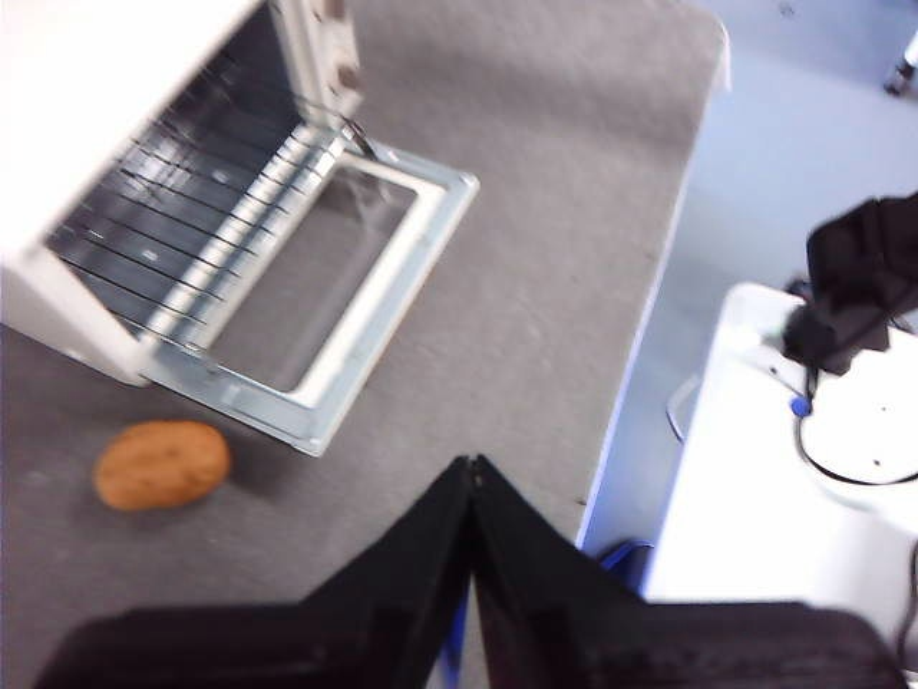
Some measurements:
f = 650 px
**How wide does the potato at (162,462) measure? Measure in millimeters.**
66

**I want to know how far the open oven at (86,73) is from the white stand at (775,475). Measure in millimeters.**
578

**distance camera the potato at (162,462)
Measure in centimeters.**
47.5

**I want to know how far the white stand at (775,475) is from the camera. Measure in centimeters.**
52.5

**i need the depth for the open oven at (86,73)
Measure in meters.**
0.426

